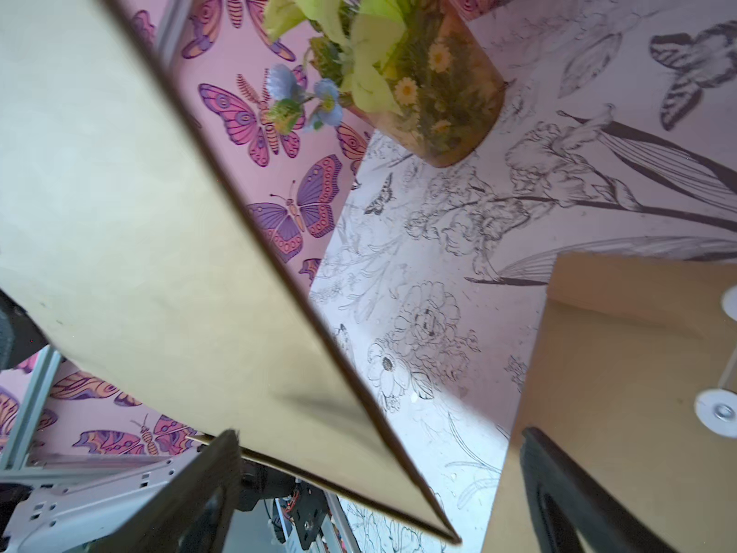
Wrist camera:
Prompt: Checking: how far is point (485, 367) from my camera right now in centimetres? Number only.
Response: 31.5

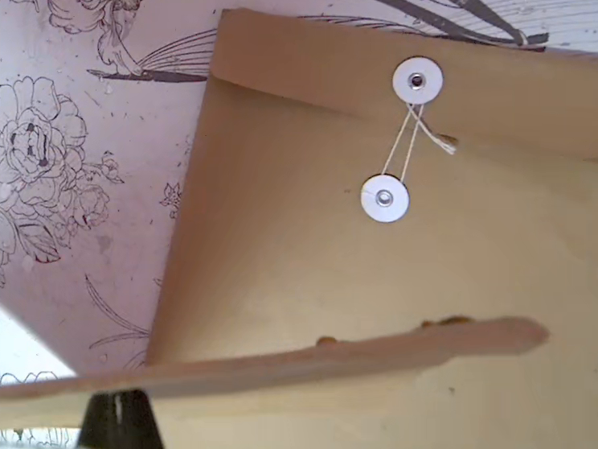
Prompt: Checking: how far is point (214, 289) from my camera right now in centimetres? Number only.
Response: 36.6

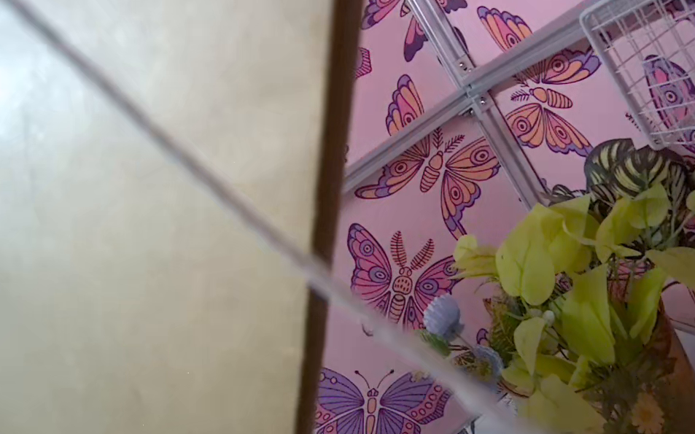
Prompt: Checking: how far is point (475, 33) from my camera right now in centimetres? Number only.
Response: 70.9

